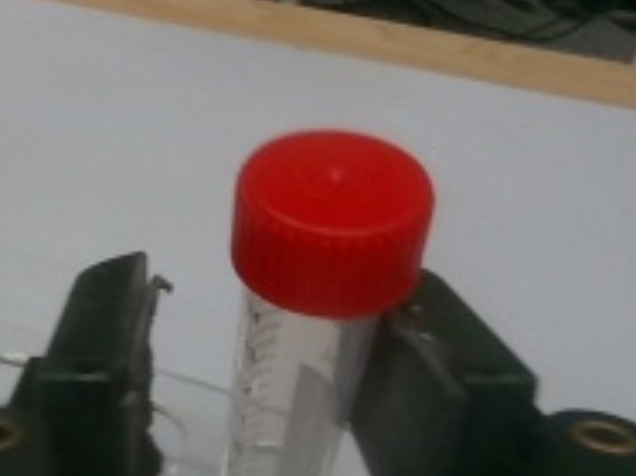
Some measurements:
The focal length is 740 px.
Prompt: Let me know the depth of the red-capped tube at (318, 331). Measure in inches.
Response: The estimated depth of the red-capped tube at (318, 331) from the camera is 2.7 inches.

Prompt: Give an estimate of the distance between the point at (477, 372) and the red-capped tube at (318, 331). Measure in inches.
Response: distance from the point at (477, 372) to the red-capped tube at (318, 331) is roughly 0.6 inches

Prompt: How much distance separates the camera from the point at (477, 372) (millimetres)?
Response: The camera is separated from the point at (477, 372) by 74 millimetres.

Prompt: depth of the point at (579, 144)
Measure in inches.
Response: The range from the camera to the point at (579, 144) is 13.8 inches.

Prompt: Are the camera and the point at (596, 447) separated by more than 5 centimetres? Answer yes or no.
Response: Yes.

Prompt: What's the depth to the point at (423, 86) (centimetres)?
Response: Measured from the camera, the point at (423, 86) is 37.2 centimetres away.

